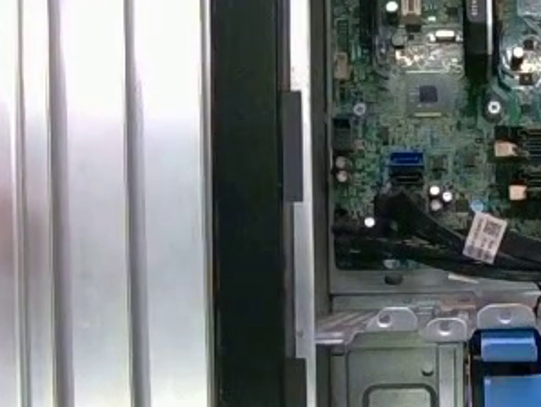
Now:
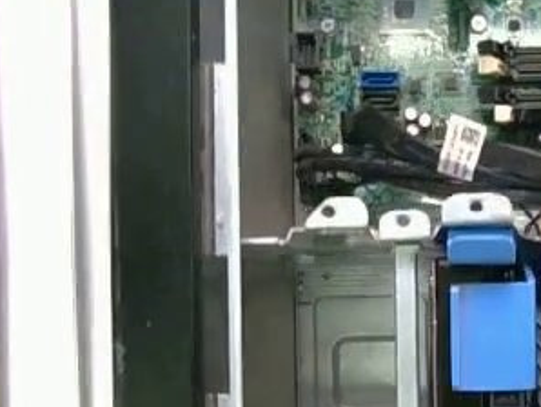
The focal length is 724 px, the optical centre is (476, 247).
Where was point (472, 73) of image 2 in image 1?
[489, 152]
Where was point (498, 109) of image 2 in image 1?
[512, 189]
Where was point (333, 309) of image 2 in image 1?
[363, 360]
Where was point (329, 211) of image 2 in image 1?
[385, 319]
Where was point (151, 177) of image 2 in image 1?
[247, 298]
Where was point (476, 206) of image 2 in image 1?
[505, 314]
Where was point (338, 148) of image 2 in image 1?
[370, 220]
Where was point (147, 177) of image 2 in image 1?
[244, 298]
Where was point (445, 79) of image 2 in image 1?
[464, 157]
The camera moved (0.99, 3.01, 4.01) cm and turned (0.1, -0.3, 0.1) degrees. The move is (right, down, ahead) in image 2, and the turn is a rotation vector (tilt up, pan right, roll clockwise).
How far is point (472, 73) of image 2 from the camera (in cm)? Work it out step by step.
In image 1: (489, 152)
Lens distortion: small
With the camera's turn undone = (489, 152) rotated by (-0.1, 0.3, -0.1) degrees = (493, 153)
Disparity in y = 153 - 73 = 80 px
Pixels from centre = 153 - 247 = -94 px
Depth = (focal length × move down - pixels from centre × move ahead) / disparity = (724 × 3.01 - (-94) × 4.01) / 80 = (2179.24 - (-376.94)) / 80 = 2556.18 / 80 = 32.0 cm
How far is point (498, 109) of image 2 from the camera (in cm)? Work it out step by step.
In image 1: (512, 189)
Lens distortion: small
With the camera's turn undone = (512, 189) rotated by (-0.1, 0.3, -0.1) degrees = (516, 190)
Disparity in y = 190 - 109 = 81 px
Pixels from centre = 190 - 247 = -57 px
Depth = (focal length × move down - pixels from centre × move ahead) / disparity = (724 × 3.01 - (-57) × 4.01) / 81 = (2179.24 - (-228.57)) / 81 = 2407.81 / 81 = 29.7 cm
